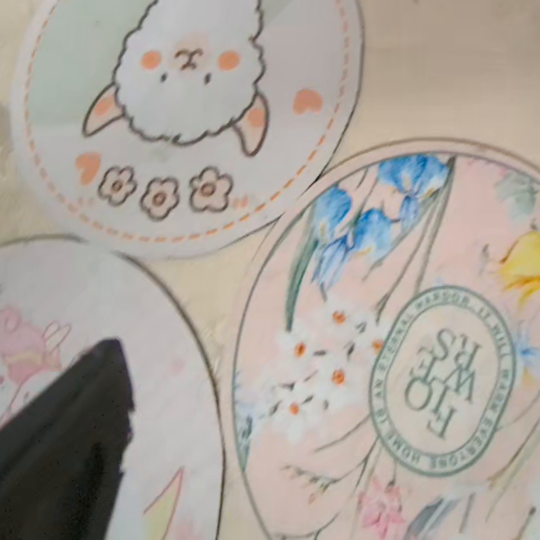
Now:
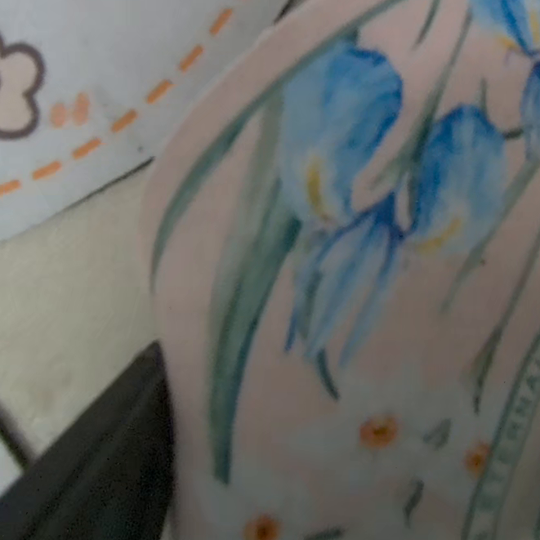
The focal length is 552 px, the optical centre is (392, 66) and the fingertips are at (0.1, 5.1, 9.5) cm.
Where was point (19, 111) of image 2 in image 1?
[221, 201]
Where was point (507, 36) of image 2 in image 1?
[393, 186]
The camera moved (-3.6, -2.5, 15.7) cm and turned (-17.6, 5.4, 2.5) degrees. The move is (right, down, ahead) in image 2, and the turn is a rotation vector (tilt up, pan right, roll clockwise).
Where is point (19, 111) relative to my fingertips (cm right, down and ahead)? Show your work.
In image 1: (221, 201)
Lens distortion: small
With the camera's turn undone = (221, 201) rotated by (17.6, -5.4, -2.5) degrees = (170, 39)
Disparity in x = 170 - 19 = 151 px
Pixels from centre = 170 - 392 = -222 px
Depth = (focal length * move right - pixels from centre * move ahead) / disparity = (552 * (-3.6) - (-222) * 15.7) / 151 = (-1987.2 - (-3485.4)) / 151 = 1498.2 / 151 = 9.9 cm
Right of the camera = (x - centre x) * depth / focal length = (19 - 392) * 9.9 / 552 = -6.7 cm
Down from the camera = (y - centre y) * depth / focal length = (111 - 66) * 9.9 / 552 = 0.8 cm
From the fingertips = (right, down, depth) - fingertips = (-6.7, 0.8, 9.9) - (0.1, 5.1, 9.5) = (-6.8, -4.3, 0.4) cm
If I closed now, would that point be between the fingertips? no
